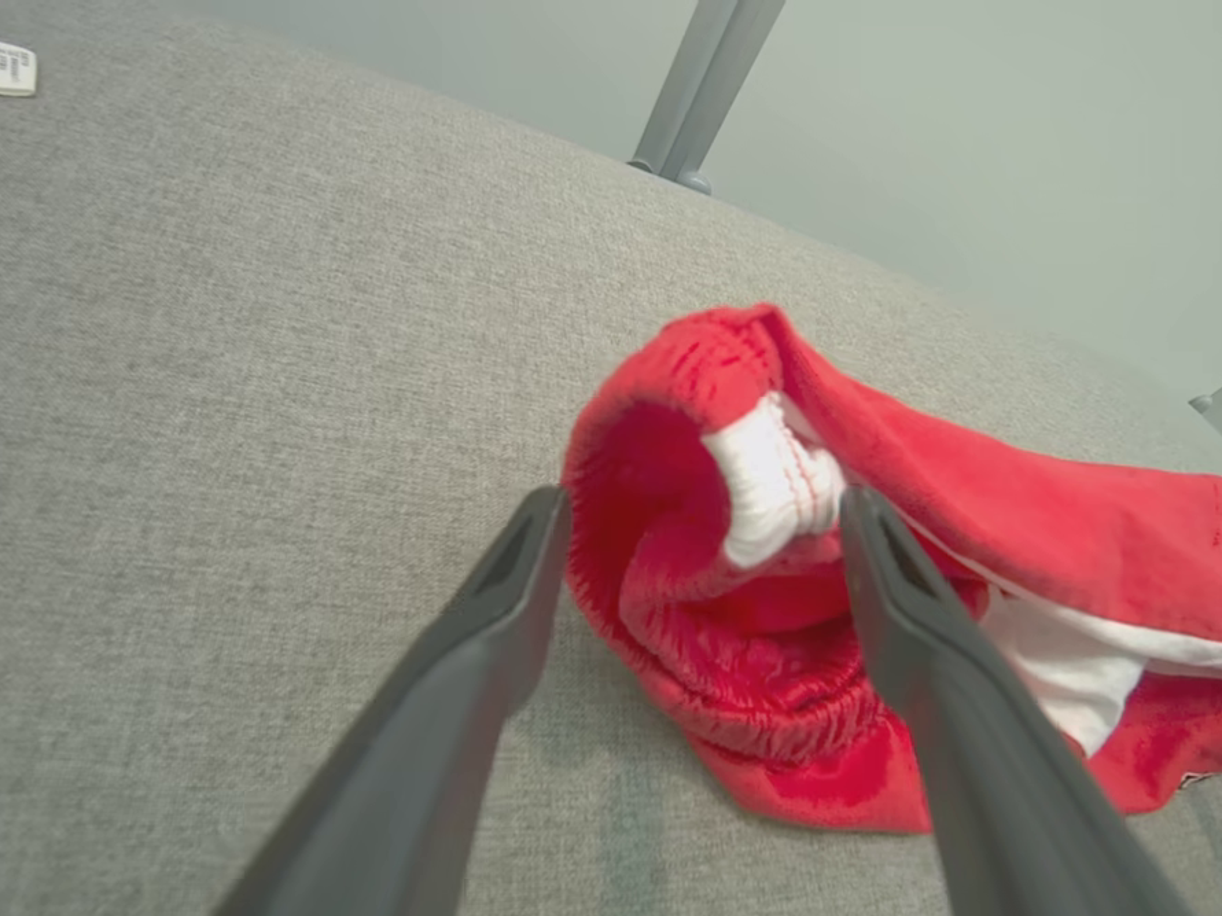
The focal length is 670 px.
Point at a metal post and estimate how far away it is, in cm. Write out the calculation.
Position in the image: (706, 84)
Edge pixels: (671, 68), (737, 95)
Apparent span = √((737 - 671)² + (95 - 68)²) = 71 px
Actual span ≈ 6.4 cm
Distance from the camera = focal length · actual span / apparent span = 670 · 6.4 / 71 = 60.4 cm
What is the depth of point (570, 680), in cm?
14.7
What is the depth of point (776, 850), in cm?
14.6
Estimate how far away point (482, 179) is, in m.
0.247
